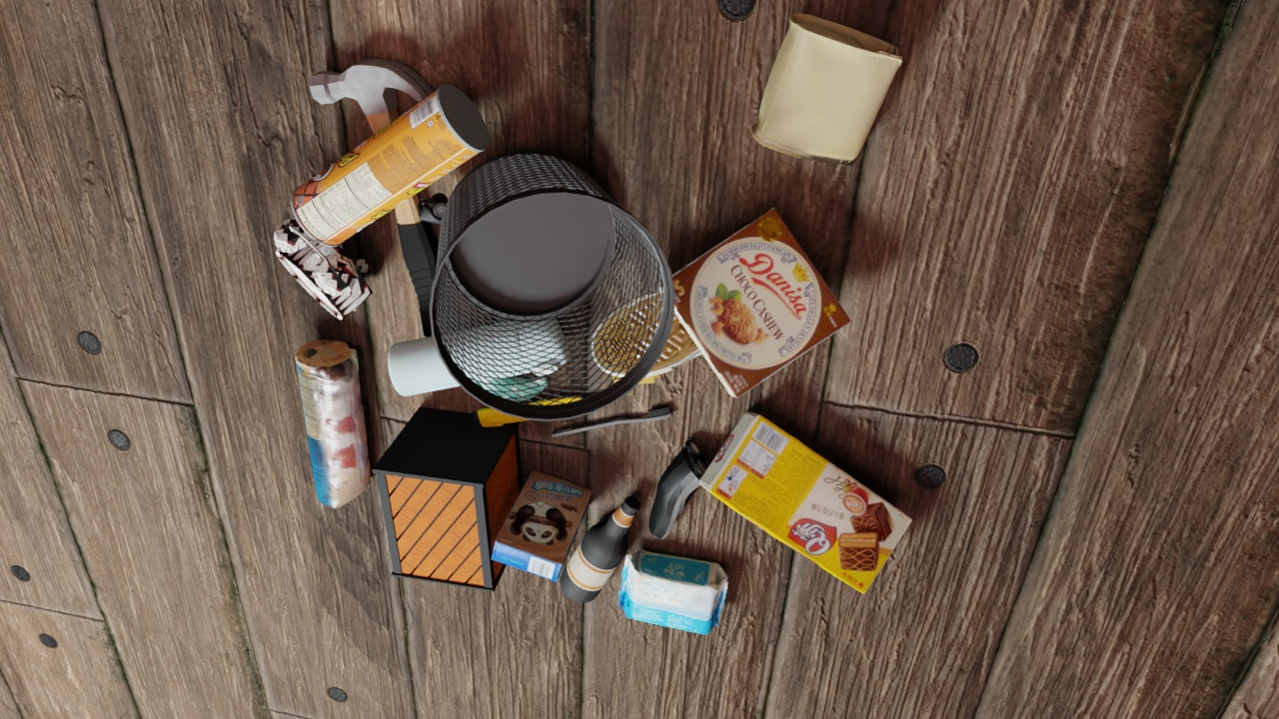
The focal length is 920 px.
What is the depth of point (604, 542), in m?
1.200
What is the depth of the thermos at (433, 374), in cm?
108.4
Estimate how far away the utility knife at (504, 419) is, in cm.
115.3
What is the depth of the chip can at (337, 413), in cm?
121.3
